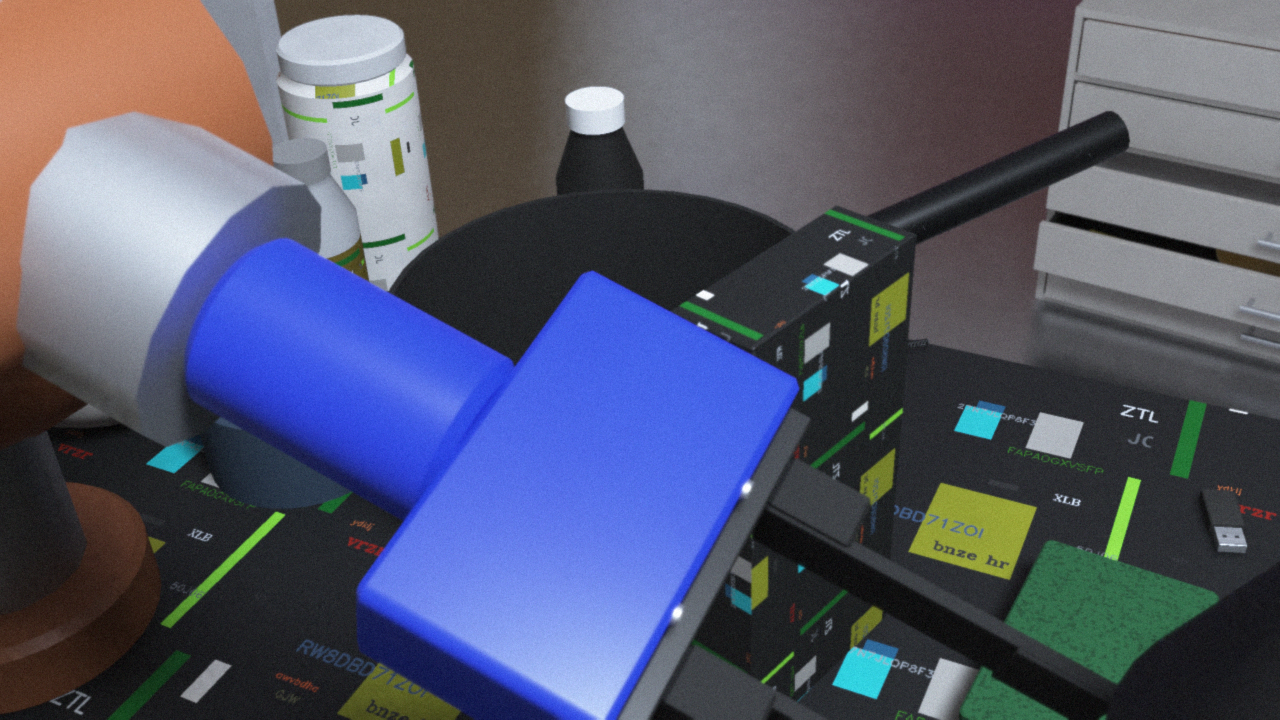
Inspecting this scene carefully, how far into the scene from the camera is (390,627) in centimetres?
27.7

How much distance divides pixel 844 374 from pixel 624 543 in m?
0.217

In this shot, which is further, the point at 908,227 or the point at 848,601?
the point at 908,227

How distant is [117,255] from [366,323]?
0.053 meters

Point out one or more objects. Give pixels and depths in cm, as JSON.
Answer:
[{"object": "USB stick", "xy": [1223, 519], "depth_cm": 62.9}]

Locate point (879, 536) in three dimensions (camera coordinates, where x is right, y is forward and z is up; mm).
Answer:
(97, 563, -72)

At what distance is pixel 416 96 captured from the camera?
0.795m

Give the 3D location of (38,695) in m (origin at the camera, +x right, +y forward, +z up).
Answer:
(-0.248, 0.571, -0.138)

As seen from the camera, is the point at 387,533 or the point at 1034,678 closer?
the point at 1034,678

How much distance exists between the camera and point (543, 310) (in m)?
0.714

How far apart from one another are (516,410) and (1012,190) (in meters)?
0.415

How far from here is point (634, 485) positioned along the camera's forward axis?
295 millimetres

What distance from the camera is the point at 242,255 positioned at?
30.9 cm

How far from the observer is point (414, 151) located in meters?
0.800

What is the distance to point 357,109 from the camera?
76.1cm

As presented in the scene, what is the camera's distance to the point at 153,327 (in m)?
0.288

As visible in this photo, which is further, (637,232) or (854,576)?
(637,232)

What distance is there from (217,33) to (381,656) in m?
0.153
